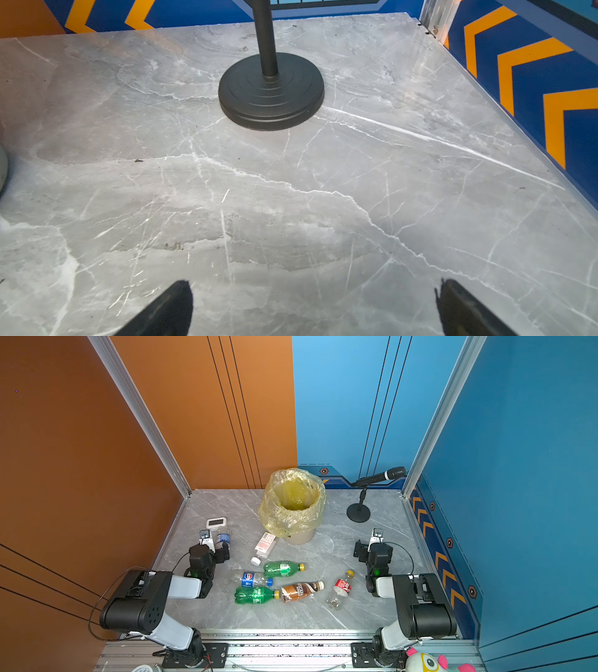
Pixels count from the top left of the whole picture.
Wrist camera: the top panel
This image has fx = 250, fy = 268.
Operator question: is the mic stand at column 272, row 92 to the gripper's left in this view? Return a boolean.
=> true
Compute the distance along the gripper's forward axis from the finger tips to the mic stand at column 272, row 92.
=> about 189 millimeters
